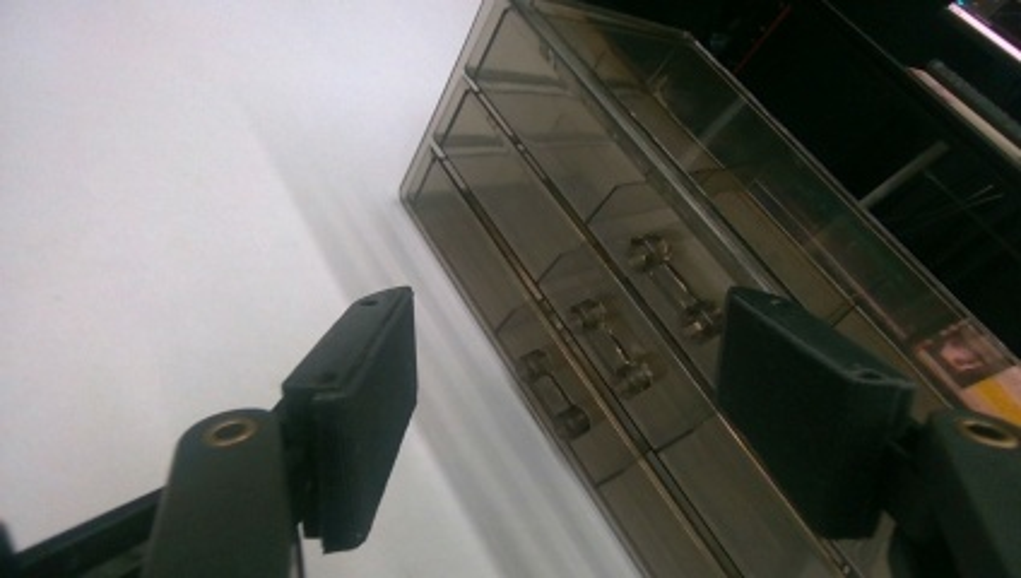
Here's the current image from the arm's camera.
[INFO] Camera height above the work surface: 0.17 m
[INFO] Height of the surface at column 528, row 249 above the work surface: 0.05 m
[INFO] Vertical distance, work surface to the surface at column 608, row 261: 0.07 m
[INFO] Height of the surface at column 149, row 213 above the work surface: 0.00 m
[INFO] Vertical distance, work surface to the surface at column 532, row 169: 0.07 m
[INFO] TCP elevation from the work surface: 0.09 m
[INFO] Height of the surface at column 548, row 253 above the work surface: 0.05 m
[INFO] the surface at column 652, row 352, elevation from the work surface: 0.06 m
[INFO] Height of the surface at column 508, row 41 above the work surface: 0.09 m
